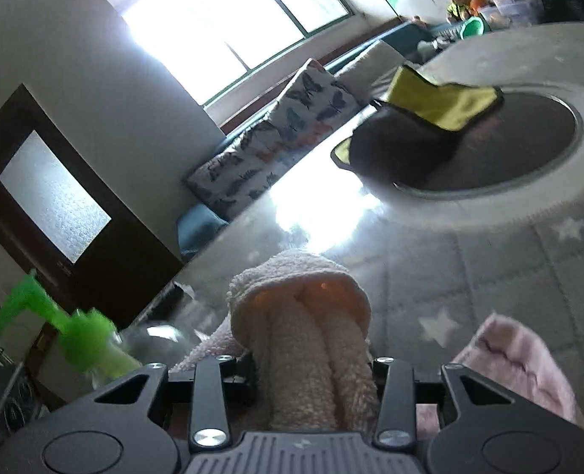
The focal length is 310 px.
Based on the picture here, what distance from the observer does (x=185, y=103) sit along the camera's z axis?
179.1 cm

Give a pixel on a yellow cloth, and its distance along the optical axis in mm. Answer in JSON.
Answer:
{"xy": [446, 100], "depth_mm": 391}

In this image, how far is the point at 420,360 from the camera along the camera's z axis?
5.96 inches

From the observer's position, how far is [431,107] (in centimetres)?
39.8

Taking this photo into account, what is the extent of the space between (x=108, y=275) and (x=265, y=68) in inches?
83.47

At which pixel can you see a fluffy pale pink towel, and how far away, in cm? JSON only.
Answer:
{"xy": [302, 337], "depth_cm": 10.1}

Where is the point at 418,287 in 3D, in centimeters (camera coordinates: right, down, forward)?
(8.3, 3.2, 19.4)

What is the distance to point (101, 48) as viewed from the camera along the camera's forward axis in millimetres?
1471

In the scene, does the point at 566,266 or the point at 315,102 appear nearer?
the point at 566,266

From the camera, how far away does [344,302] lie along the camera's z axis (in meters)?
0.118

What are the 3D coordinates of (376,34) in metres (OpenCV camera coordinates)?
(0.748, -1.879, 2.385)

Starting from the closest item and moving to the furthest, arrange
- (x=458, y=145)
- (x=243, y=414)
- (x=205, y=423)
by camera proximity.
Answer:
(x=205, y=423) < (x=243, y=414) < (x=458, y=145)

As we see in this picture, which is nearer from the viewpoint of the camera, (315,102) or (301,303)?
(301,303)

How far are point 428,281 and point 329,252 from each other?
0.382ft

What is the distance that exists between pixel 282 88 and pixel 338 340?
8.005ft

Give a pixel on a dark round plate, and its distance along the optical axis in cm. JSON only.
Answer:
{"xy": [493, 146], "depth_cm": 25.6}

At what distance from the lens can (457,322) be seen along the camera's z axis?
15.4 centimetres

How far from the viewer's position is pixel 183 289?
468 mm

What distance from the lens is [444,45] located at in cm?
187.0

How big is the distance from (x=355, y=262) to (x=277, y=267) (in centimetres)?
14.1
